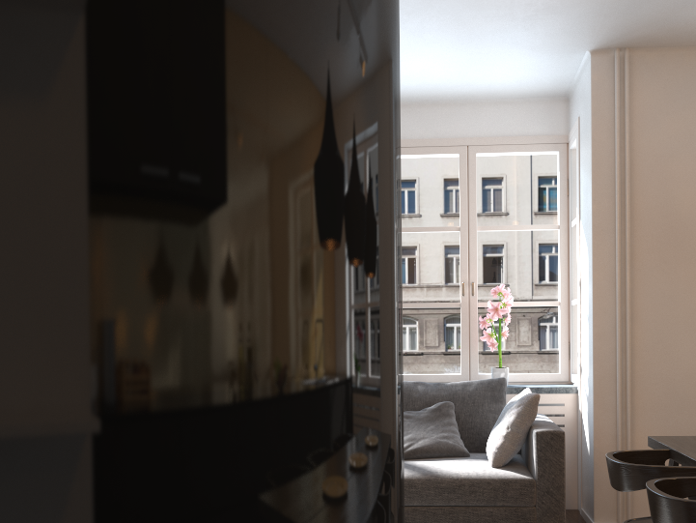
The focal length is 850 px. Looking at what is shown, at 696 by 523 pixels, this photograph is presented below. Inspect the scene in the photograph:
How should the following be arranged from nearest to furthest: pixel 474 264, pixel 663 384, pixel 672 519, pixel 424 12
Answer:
1. pixel 672 519
2. pixel 424 12
3. pixel 663 384
4. pixel 474 264

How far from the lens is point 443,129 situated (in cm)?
606

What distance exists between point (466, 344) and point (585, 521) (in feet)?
4.82

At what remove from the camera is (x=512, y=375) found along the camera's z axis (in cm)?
584

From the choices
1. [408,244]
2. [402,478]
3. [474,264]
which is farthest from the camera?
[408,244]

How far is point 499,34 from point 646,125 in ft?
3.33

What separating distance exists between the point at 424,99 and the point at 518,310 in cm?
5342

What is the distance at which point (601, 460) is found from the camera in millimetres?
4807

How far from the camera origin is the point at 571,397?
5470mm

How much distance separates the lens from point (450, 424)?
5.03m

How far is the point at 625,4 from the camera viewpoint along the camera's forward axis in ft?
14.2

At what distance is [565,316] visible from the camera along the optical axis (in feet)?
19.1

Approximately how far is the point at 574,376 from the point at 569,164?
146cm

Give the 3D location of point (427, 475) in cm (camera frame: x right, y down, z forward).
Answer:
(42, 112, 441)

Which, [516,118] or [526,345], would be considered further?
[526,345]

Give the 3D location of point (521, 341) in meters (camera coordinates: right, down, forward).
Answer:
(11.92, 5.46, 57.69)

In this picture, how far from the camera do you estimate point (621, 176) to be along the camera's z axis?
16.2ft

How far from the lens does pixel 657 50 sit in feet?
16.3

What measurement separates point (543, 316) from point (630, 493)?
54.0 m

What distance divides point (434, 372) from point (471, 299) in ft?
178

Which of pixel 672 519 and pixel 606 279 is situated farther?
pixel 606 279

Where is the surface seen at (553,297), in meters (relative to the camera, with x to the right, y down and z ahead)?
(13.98, 2.40, 57.33)
